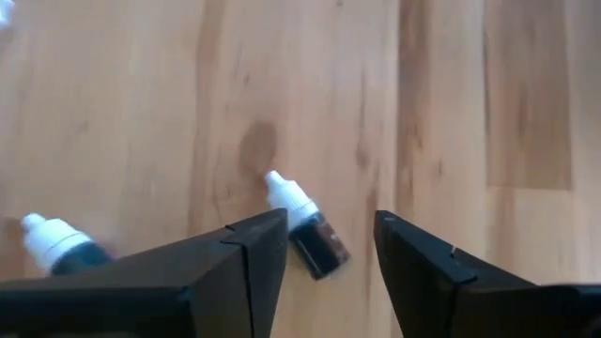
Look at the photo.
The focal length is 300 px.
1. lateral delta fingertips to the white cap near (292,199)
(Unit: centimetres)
Close to 1.6 centimetres to the left.
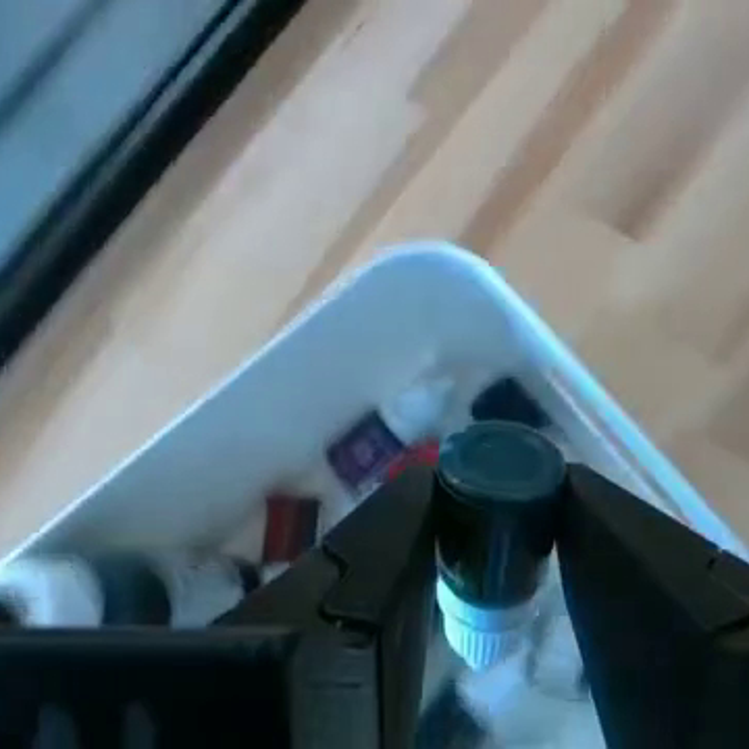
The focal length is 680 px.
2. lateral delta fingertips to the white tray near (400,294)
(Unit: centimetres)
Close to 2.1 centimetres to the left.
